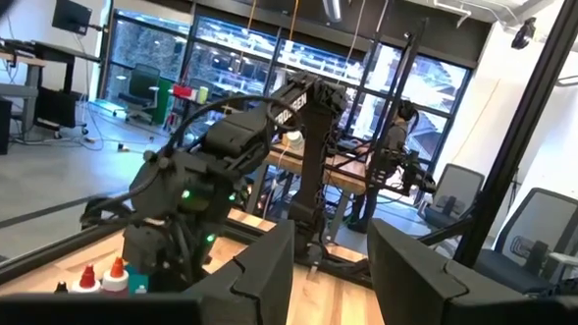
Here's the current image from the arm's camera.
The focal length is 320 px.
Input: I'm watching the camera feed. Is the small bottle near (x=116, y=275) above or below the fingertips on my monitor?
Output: below
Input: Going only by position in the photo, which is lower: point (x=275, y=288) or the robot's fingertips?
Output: point (x=275, y=288)
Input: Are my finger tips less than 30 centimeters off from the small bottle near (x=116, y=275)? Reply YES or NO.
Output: NO
